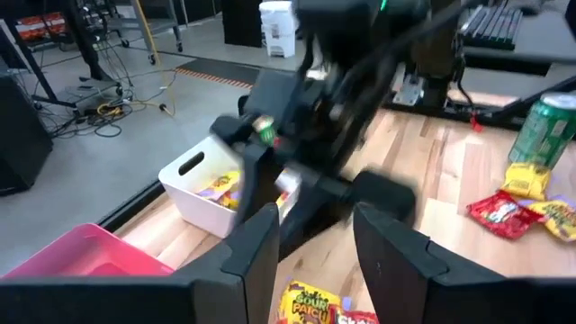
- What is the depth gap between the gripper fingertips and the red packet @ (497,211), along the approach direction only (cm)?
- 27.0cm.
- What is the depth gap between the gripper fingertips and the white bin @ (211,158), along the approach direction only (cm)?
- 37.4cm.
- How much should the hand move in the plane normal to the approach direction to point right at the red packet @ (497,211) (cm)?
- 28.5cm right, 14.9cm down.
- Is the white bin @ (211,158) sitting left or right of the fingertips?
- Left.
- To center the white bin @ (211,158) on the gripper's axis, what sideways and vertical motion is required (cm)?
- 14.7cm left, 10.5cm down.
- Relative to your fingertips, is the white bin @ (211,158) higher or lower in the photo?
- Higher.
